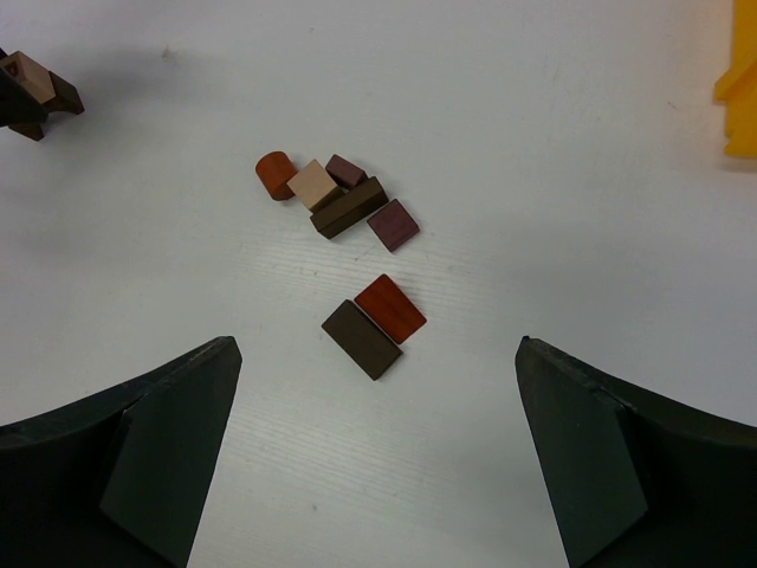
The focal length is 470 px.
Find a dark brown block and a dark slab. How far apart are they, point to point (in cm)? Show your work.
Dark brown block: pixel (363, 342), depth ~ 35.0 cm
Dark slab: pixel (393, 224), depth ~ 35.7 cm
Gap in the image plane ~ 9.2 cm
Depth gap = 35.7 - 35.0 = 0.7 cm
Straight-line distance = sqrt(gap in the image plane**2 + depth gap**2) = sqrt(9.2**2 + 0.7**2) = 9.2 cm
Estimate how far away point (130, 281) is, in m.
0.408
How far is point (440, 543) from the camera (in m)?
0.334
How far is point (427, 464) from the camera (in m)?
0.343
